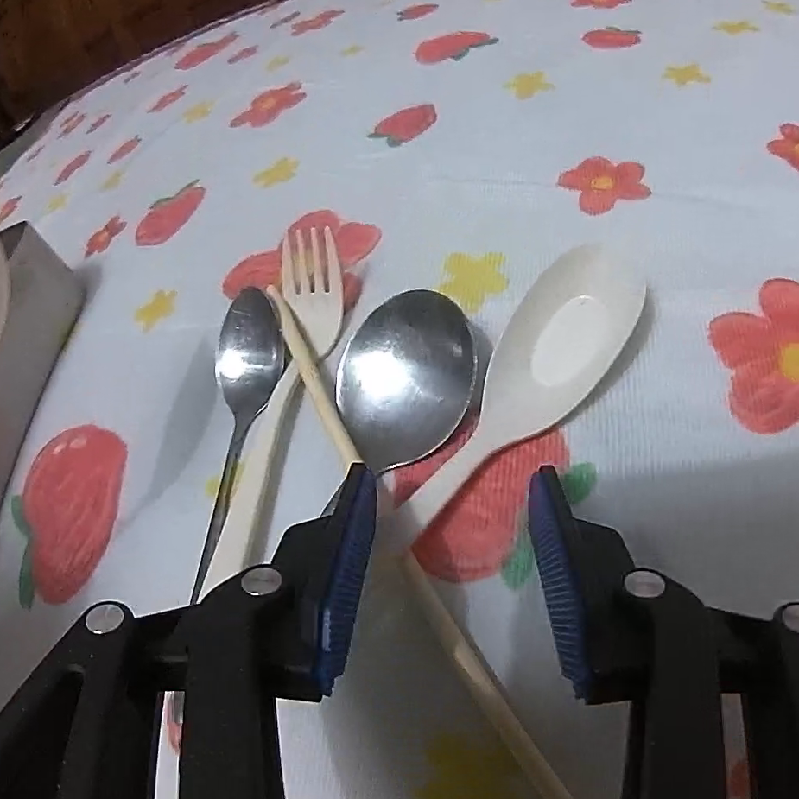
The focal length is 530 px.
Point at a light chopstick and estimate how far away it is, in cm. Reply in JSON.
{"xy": [447, 627], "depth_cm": 11.6}
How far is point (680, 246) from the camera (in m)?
0.164
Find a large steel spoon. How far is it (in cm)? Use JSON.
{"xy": [409, 364], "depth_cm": 14.1}
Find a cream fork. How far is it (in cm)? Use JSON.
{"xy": [313, 268], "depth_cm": 18.9}
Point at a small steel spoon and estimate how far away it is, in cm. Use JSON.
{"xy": [252, 346], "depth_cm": 16.7}
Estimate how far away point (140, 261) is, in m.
0.245
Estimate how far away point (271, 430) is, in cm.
16.0
